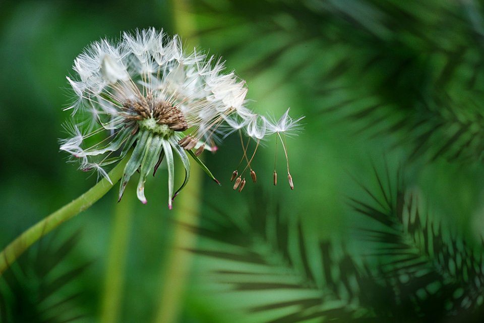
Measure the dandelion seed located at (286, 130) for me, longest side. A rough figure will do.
About 15mm
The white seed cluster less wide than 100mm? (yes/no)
Yes
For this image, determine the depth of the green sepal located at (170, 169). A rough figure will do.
About 113mm
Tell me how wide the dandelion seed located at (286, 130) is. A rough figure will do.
About 6mm
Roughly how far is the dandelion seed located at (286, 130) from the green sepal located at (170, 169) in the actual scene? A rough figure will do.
About 29mm
